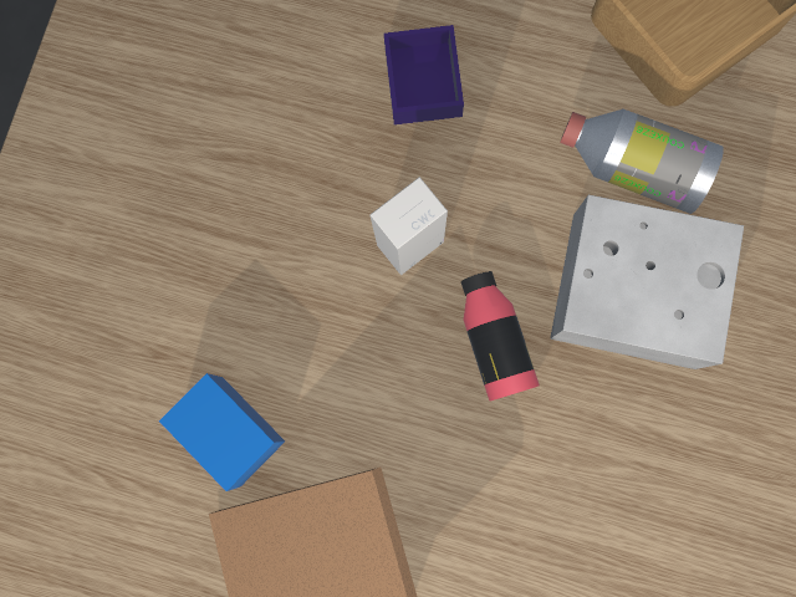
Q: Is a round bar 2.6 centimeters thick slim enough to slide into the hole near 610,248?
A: No.
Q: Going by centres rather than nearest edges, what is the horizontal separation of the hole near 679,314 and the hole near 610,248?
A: 7.9 centimeters.
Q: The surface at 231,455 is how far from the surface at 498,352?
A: 24.3 centimeters.
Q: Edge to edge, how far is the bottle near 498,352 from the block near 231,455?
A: 18.6 centimeters.
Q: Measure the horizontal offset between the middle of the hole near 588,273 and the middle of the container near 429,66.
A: 24.6 centimeters.
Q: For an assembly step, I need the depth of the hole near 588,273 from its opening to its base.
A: 0.7 centimeters.
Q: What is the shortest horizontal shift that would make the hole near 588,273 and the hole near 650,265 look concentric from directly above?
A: 5.3 centimeters.
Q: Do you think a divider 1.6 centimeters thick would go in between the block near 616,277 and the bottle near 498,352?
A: Yes.
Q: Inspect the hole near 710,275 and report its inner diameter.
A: 2.3 centimeters.
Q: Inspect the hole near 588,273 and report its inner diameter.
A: 0.9 centimeters.
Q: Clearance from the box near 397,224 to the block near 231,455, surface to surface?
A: 18.3 centimeters.
